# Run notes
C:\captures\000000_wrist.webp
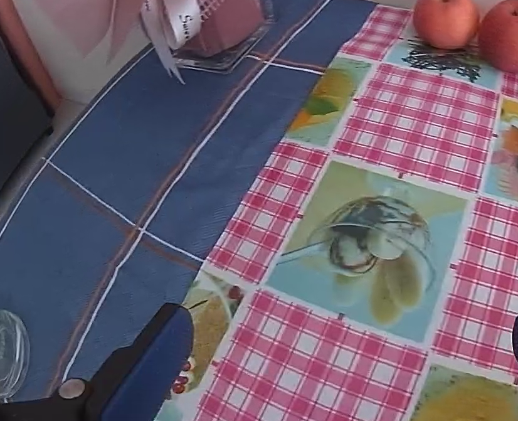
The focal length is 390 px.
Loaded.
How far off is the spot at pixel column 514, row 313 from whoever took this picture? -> 205 millimetres.
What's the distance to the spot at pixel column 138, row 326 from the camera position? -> 277 millimetres.
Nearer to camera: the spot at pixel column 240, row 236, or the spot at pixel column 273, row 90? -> The spot at pixel column 240, row 236.
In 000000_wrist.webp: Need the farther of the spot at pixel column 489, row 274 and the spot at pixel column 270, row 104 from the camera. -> The spot at pixel column 270, row 104.
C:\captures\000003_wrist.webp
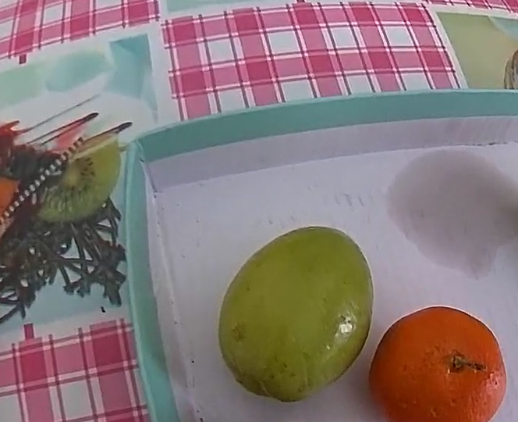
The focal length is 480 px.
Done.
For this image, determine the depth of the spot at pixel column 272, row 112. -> 147 millimetres.
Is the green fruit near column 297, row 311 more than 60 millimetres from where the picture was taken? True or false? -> True.
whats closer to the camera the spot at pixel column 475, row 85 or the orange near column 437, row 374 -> The orange near column 437, row 374.
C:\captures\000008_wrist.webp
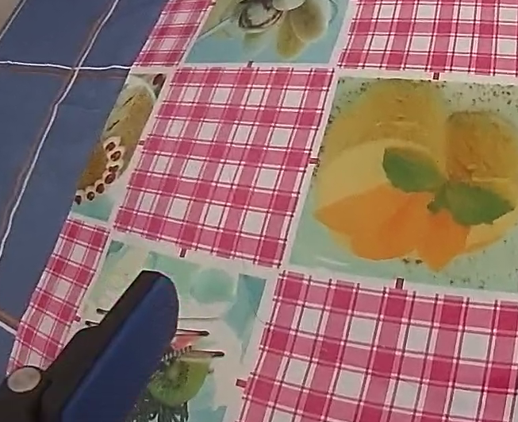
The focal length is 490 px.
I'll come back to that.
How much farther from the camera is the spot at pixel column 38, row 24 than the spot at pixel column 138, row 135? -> 141 millimetres.
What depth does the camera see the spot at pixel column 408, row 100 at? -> 254 millimetres.
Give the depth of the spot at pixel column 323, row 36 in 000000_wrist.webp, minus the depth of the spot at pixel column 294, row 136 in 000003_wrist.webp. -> 246 millimetres.
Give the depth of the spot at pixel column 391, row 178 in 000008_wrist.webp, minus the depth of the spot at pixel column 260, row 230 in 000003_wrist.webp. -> 84 millimetres.
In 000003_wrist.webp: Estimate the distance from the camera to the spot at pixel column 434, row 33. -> 206 millimetres.
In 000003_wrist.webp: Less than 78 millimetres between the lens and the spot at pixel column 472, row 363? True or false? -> False.
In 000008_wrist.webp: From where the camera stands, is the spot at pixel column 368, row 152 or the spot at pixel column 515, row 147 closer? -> The spot at pixel column 515, row 147.
